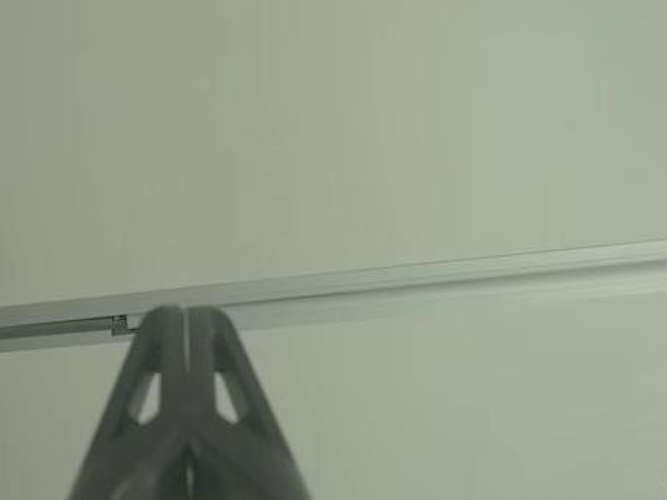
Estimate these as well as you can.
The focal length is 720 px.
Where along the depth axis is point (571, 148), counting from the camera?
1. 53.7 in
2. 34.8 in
2.
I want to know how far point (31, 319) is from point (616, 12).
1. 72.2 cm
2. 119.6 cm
1.
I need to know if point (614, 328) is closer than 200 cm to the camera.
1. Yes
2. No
1.
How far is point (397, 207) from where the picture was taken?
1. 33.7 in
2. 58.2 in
1.
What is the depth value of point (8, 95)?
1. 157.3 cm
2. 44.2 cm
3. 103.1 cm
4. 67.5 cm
4.
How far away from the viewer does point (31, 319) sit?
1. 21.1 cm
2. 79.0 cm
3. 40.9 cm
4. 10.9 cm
2.
